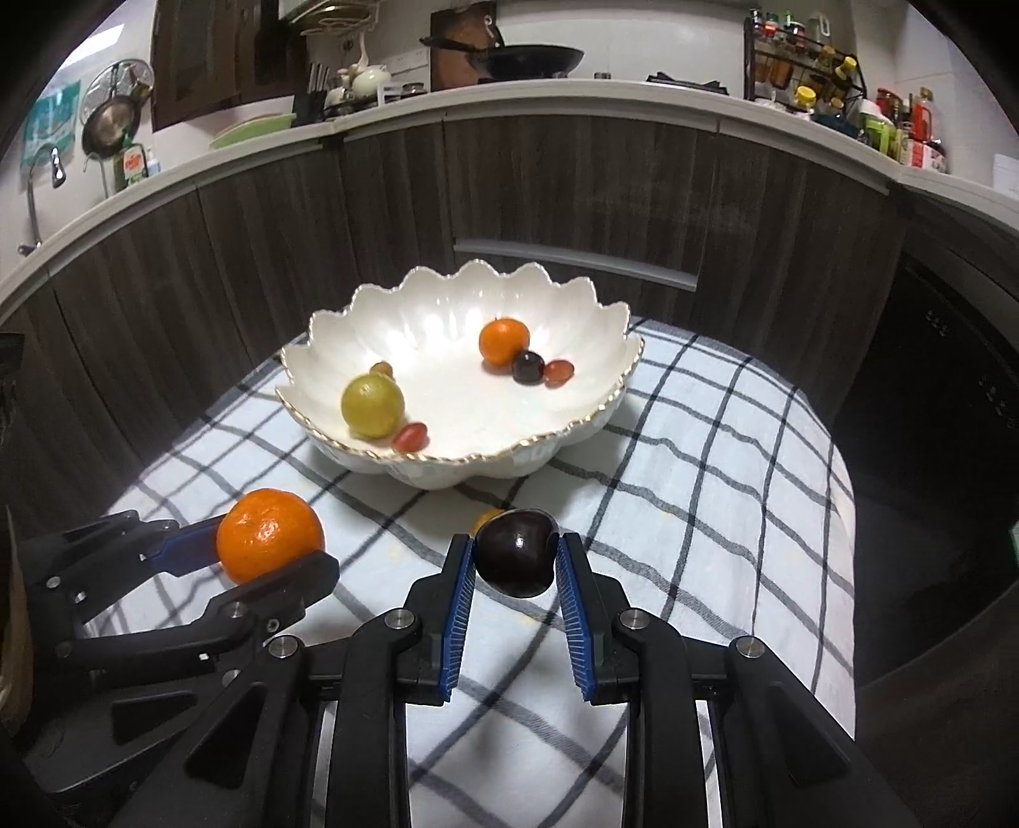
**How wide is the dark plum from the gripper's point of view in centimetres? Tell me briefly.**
Somewhere near 2.4 centimeters.

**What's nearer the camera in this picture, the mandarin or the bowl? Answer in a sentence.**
The mandarin is nearer.

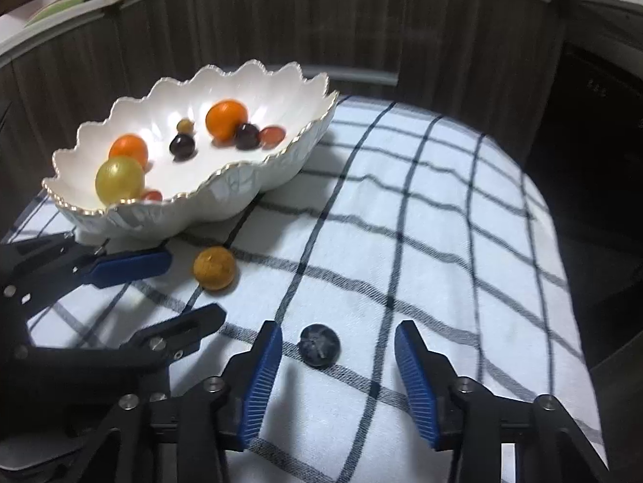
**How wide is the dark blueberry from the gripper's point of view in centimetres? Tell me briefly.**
Somewhere near 2.1 centimeters.

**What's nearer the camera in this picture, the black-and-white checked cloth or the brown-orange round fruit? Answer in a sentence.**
The brown-orange round fruit is nearer.

